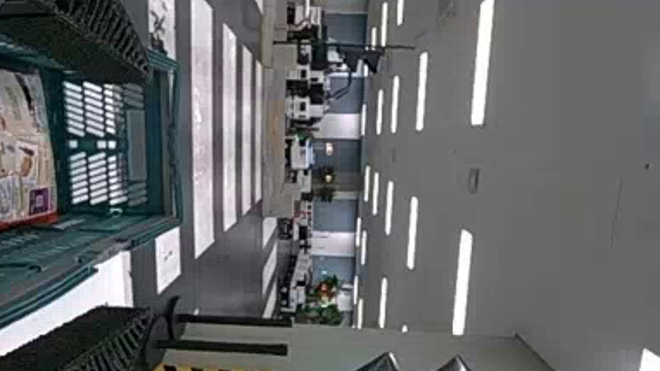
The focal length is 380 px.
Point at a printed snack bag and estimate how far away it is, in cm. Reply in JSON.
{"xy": [18, 161], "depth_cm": 34.9}
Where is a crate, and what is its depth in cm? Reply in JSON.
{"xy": [111, 119], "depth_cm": 46.9}
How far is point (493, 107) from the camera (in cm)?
361.4
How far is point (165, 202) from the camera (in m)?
0.475
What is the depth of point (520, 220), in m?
3.044
